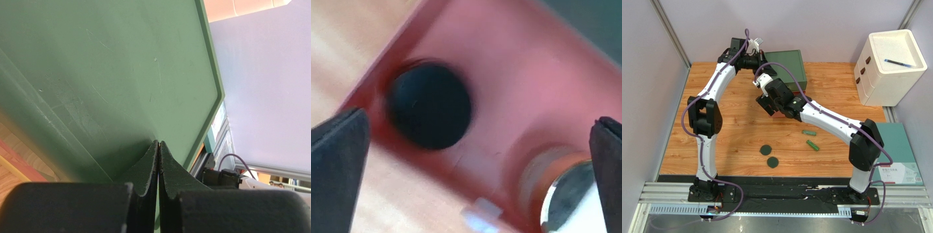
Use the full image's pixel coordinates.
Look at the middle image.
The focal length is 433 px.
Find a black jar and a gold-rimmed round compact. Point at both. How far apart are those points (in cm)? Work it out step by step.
Black jar: pixel (429, 104), depth: about 22.6 cm
Gold-rimmed round compact: pixel (574, 201), depth: about 21.5 cm
Gap in the image plane: about 8.8 cm
Depth gap = 22.6 - 21.5 = 1.1 cm
Total distance = sqrt(gap in the image plane^2 + depth gap^2) = sqrt(8.8^2 + 1.1^2) = 8.9 cm
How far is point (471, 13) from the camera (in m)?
0.254
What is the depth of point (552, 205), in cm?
21.5
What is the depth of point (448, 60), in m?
0.251
